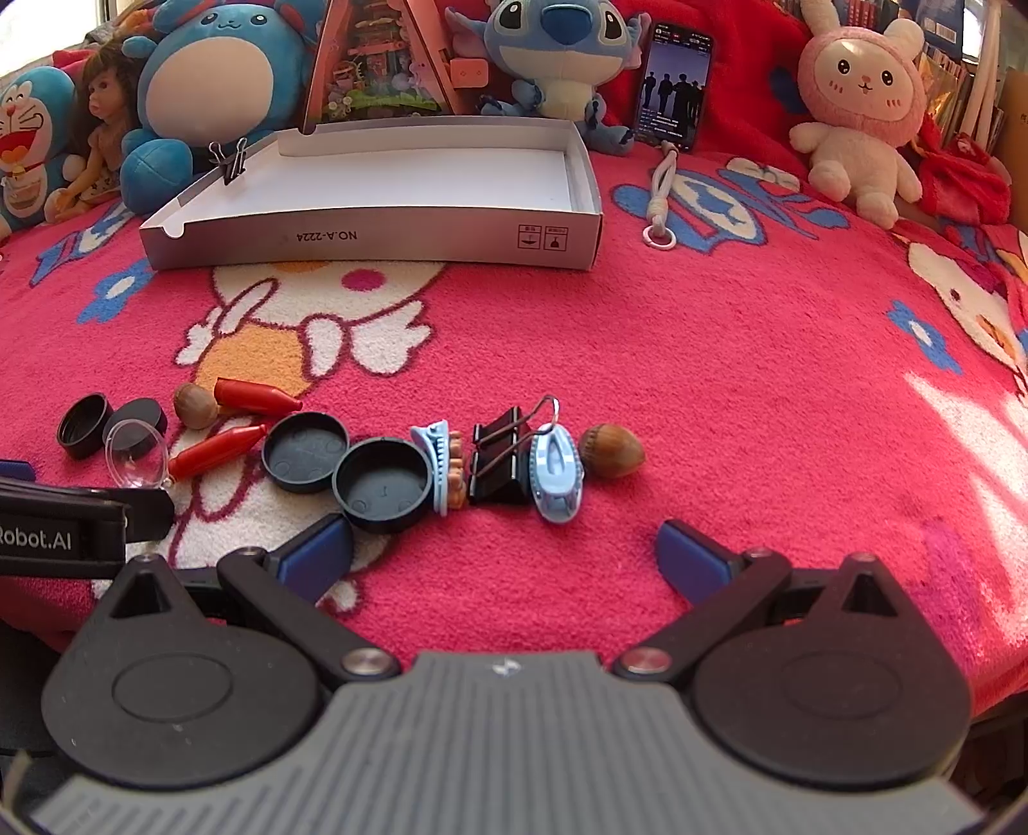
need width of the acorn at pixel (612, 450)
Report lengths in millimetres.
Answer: ~21 millimetres
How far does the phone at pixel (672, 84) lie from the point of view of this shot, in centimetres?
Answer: ~44.0 centimetres
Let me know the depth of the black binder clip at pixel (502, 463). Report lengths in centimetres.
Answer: ~15.9 centimetres
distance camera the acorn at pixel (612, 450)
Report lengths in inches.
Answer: ~6.3 inches
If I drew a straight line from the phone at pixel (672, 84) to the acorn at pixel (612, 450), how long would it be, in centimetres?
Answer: ~50.5 centimetres
